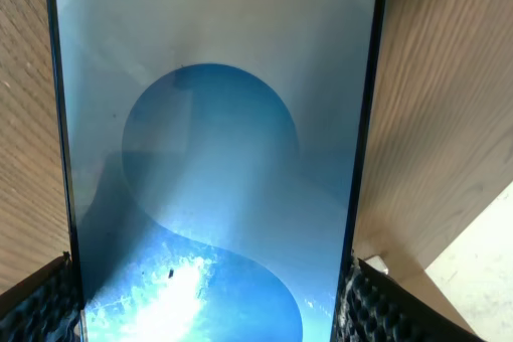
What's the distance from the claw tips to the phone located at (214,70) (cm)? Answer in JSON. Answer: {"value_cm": 5.8}
